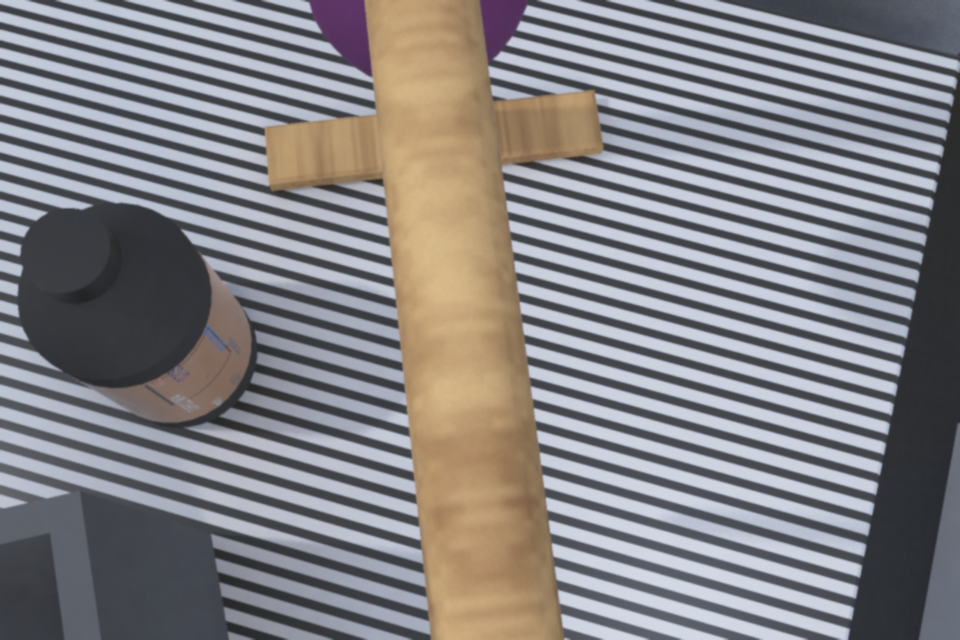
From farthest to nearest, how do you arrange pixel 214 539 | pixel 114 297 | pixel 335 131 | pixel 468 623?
pixel 335 131
pixel 214 539
pixel 114 297
pixel 468 623

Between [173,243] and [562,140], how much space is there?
0.665 ft

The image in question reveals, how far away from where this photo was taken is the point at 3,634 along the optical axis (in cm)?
49.7

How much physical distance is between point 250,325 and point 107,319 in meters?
0.125

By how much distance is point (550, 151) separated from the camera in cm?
54.5

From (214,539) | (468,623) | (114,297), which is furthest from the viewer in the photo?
(214,539)

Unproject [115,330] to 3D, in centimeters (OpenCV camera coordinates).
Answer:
(-12.9, 0.4, 40.6)

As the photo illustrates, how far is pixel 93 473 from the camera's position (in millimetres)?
517

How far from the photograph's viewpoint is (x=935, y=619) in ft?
3.747

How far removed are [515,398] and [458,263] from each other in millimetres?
24

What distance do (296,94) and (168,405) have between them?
17.7cm

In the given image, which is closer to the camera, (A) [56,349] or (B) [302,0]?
(A) [56,349]

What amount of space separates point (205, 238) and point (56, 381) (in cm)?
9.5

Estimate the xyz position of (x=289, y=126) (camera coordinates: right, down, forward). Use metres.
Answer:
(-0.091, -0.093, 0.547)

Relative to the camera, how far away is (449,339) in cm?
18.7

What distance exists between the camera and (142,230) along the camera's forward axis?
1.369 ft

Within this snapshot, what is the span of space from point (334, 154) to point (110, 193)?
111 mm

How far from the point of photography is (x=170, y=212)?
549 mm

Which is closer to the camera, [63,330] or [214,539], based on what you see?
[63,330]

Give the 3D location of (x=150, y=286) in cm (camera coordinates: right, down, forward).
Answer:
(-11.8, -1.2, 40.8)

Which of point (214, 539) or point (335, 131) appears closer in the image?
point (214, 539)

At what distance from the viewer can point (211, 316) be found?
44.4cm

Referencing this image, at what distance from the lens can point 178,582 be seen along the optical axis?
0.436 m
